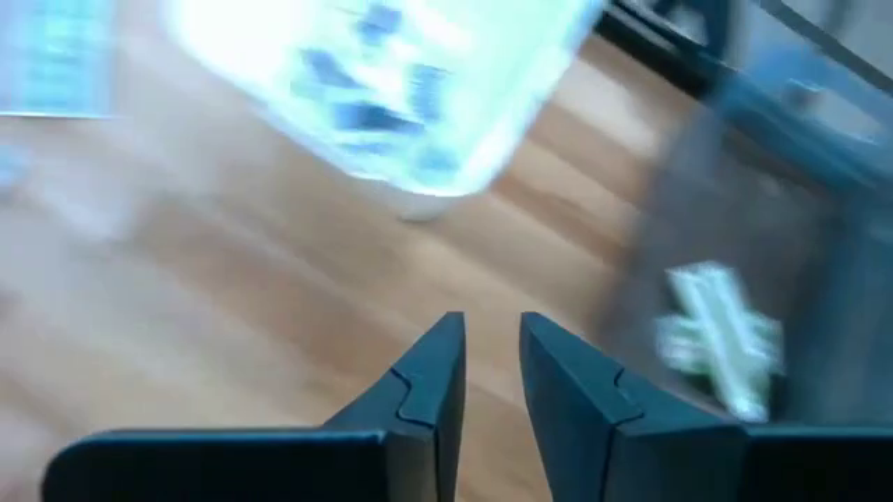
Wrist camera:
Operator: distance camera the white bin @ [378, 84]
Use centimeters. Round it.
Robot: 26 centimeters
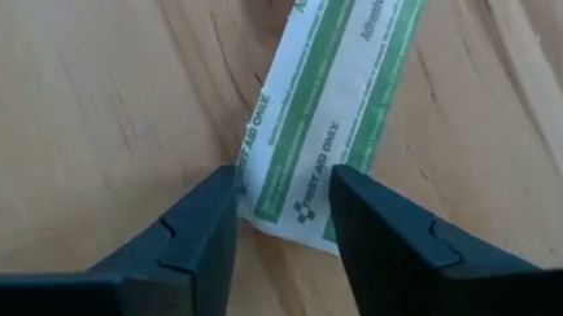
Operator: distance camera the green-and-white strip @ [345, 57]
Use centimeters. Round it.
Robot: 10 centimeters
